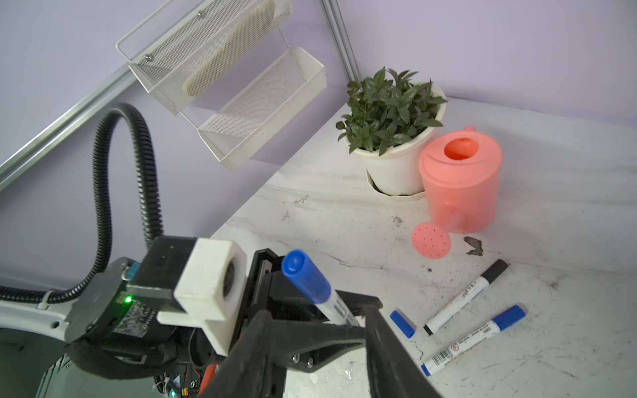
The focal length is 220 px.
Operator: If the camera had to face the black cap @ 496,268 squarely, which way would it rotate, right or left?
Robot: right
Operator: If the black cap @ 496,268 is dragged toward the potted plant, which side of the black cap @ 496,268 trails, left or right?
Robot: right
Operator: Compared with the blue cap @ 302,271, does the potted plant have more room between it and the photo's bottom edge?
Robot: yes
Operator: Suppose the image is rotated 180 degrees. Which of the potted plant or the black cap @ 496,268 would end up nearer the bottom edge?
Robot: the potted plant
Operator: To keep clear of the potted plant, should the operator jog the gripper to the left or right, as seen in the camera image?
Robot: left
